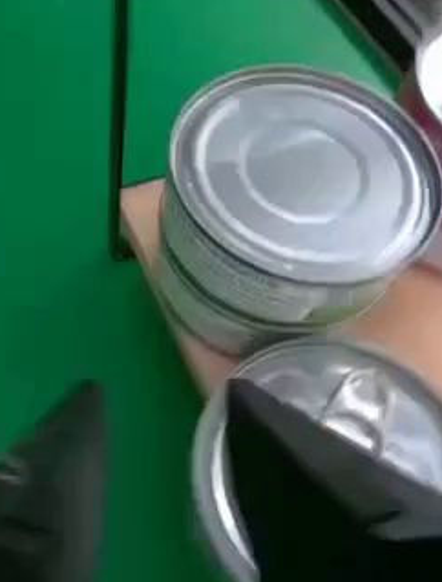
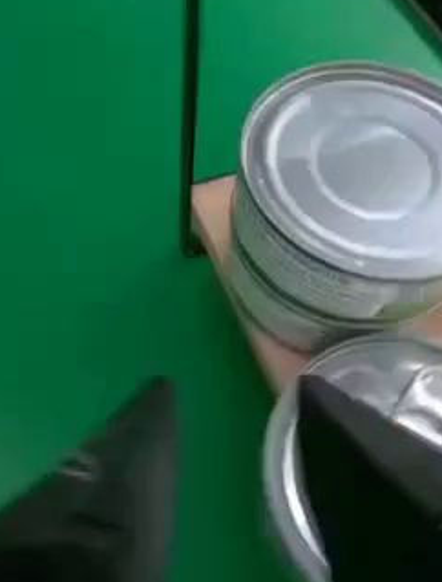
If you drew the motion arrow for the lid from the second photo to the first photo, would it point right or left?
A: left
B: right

A: left

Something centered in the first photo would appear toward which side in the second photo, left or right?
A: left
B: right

B: right

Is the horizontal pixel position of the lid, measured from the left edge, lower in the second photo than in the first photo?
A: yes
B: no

B: no

